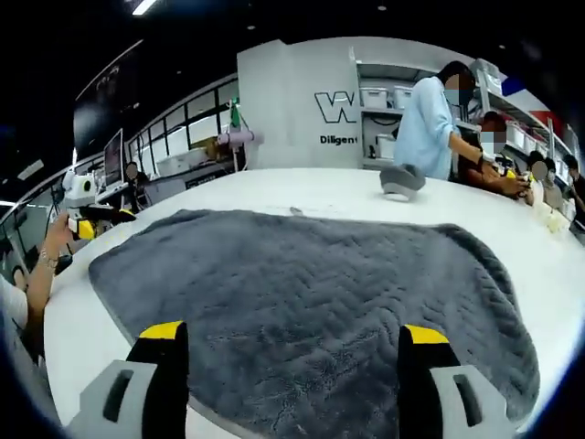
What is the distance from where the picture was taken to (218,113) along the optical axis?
9.676 ft

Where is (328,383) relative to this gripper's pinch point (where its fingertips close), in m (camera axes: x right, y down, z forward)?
(0.012, 0.043, -0.030)

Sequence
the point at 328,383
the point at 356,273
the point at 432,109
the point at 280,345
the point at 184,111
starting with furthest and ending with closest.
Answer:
1. the point at 184,111
2. the point at 432,109
3. the point at 356,273
4. the point at 280,345
5. the point at 328,383

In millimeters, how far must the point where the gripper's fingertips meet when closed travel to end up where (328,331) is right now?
29

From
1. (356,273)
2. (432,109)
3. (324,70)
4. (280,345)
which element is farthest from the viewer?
(324,70)

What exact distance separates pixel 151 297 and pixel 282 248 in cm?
18.7

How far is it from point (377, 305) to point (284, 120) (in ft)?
8.722

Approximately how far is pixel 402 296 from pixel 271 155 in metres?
2.629

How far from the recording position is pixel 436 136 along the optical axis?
635 mm

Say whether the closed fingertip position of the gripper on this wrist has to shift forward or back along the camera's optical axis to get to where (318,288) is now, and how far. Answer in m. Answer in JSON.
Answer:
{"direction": "forward", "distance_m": 0.057}

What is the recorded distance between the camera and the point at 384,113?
5.265ft

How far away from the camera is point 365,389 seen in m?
0.089

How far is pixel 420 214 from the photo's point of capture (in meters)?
0.352

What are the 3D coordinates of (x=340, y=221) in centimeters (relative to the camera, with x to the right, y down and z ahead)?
(8.0, -2.3, 32.2)

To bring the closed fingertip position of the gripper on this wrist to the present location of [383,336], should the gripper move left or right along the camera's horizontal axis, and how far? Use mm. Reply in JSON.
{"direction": "right", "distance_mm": 60}

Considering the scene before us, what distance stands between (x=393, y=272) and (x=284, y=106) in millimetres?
2676

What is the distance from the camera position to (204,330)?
0.142 meters

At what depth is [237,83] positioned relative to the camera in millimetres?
2548

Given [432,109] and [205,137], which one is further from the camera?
[205,137]

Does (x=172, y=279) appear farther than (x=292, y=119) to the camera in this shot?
No

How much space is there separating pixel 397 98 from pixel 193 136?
12.673 ft

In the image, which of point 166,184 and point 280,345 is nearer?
point 280,345

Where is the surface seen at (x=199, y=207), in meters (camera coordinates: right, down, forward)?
(-0.272, -0.082, 0.506)

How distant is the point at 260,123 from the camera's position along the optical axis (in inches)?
90.77

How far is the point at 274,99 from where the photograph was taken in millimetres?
2136

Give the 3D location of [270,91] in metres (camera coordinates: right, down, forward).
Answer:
(-0.327, -1.985, 2.086)

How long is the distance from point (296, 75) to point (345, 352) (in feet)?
9.477
